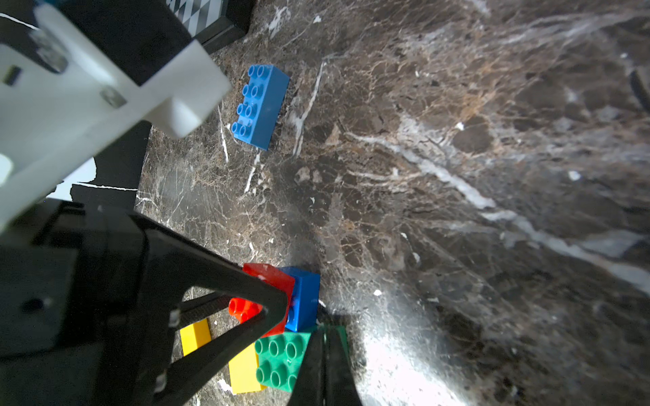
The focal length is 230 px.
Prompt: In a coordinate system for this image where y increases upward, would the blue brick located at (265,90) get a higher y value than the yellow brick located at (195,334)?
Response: yes

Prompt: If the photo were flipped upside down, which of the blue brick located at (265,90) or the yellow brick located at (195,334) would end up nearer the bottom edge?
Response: the blue brick

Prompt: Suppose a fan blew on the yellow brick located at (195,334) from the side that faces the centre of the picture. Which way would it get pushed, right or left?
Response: left

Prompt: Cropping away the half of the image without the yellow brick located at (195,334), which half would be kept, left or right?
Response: left

